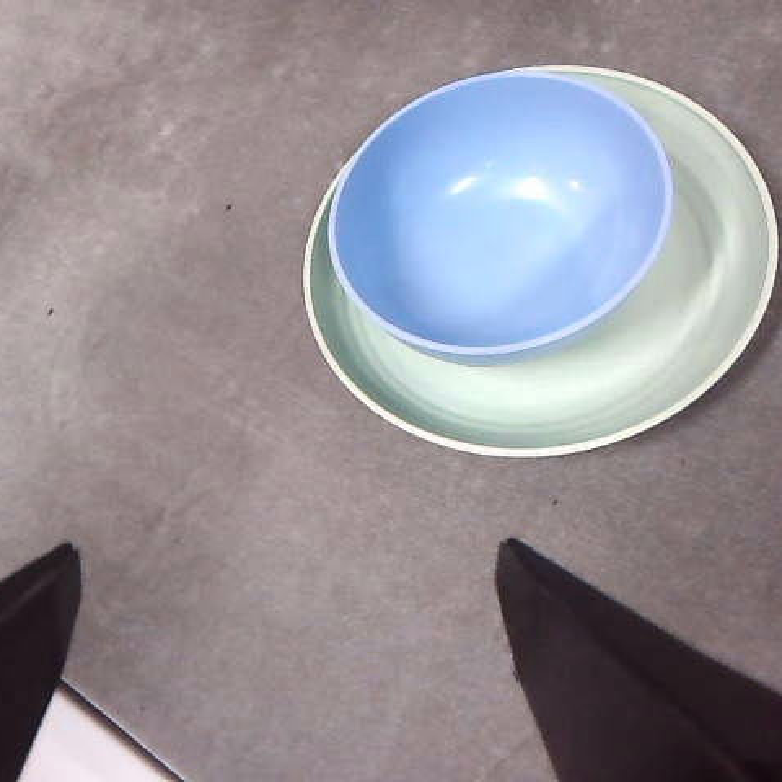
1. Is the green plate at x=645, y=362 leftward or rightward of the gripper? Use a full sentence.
Relative to my fingers, the green plate at x=645, y=362 is on my right.
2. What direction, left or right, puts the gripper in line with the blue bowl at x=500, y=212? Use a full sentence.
The side of the gripper that the blue bowl at x=500, y=212 is on is the right.
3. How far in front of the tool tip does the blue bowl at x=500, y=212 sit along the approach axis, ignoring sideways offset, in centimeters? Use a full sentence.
The fingertips would draw level with the blue bowl at x=500, y=212 after a forward move of 27.0 centimeters.
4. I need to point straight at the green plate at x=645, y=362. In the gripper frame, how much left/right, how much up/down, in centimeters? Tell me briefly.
Move 15.2 centimeters to the right and 3.1 centimeters down.
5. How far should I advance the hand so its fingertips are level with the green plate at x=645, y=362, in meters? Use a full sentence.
Moving straight along its axis, the tool tip reaches the level of the green plate at x=645, y=362 after 0.193 meters.
